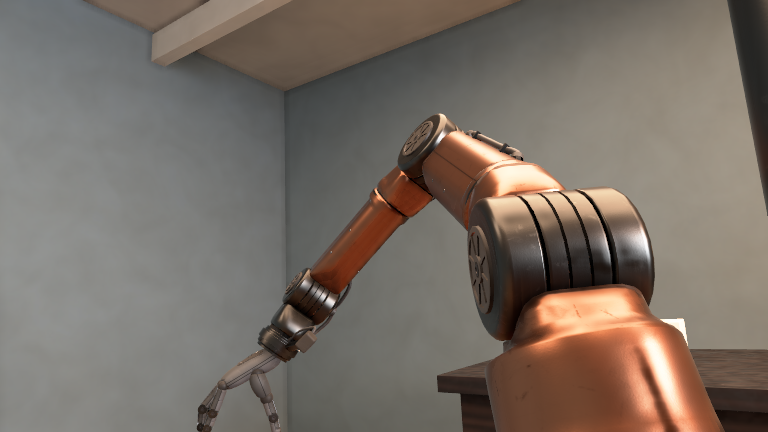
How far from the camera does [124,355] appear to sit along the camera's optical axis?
2.96 metres

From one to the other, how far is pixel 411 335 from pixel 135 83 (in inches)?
98.10

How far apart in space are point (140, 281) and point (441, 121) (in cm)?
298.6

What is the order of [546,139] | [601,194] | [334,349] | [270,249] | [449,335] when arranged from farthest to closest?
1. [270,249]
2. [334,349]
3. [449,335]
4. [546,139]
5. [601,194]

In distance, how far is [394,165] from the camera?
3.67m

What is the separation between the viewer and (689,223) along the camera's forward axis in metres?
2.57

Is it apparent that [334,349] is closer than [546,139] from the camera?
No

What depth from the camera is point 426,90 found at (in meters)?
3.59

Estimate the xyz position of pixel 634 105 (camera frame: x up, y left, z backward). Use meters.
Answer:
(0.620, -1.406, -2.787)

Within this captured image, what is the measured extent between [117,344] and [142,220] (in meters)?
0.77

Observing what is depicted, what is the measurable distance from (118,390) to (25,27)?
2.12 m

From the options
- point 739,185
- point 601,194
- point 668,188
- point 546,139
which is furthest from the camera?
point 546,139

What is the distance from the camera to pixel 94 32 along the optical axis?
308.6 cm

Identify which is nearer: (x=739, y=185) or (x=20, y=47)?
(x=739, y=185)

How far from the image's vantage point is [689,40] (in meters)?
2.67

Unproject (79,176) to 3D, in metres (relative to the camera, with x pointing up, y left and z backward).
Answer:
(0.230, 1.775, -2.893)

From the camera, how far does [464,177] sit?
1.676 feet

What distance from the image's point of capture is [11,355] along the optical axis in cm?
250.2

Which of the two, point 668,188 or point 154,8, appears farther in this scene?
point 154,8

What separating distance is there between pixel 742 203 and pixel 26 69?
3828mm

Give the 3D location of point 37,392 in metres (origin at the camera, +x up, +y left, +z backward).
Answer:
(-0.914, 1.795, -2.572)

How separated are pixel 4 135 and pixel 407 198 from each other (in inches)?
110.92

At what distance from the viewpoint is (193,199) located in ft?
11.51
